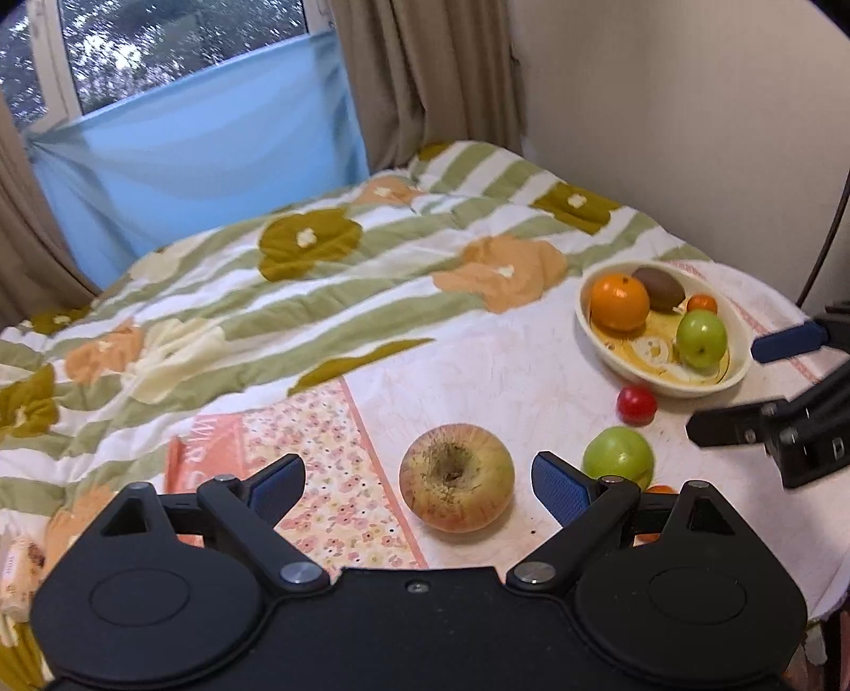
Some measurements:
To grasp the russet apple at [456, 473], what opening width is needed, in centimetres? About 7 centimetres across.
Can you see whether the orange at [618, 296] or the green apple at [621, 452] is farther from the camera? The orange.
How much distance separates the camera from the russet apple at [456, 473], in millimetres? It's about 231 millimetres away.
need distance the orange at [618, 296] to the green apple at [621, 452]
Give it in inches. Around 7 inches.
